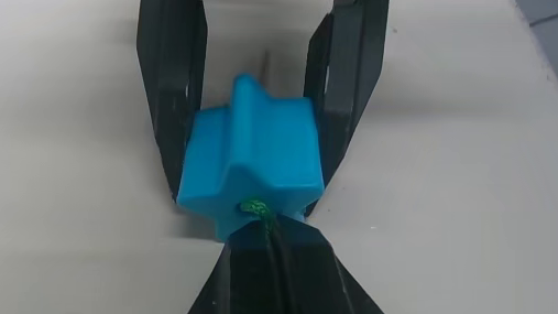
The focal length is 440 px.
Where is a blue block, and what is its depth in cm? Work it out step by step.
Pixel: (253, 149)
Edge pixels: (184, 164), (318, 147)
Size in the image = √((318 − 184)² + (164 − 147)²) = 135 px
Real size ≈ 3.2 cm
Depth = focal length × real size ÷ size in the image = 440 × 3.2 ÷ 135 = 10.4 cm
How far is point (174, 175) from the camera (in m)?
0.11
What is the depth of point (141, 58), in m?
0.11
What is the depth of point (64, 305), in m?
0.11
